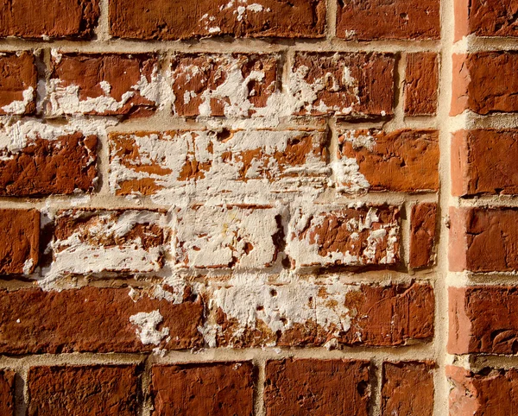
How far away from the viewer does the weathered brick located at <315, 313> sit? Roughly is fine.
31 inches.
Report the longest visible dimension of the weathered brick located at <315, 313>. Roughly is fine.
9 inches.
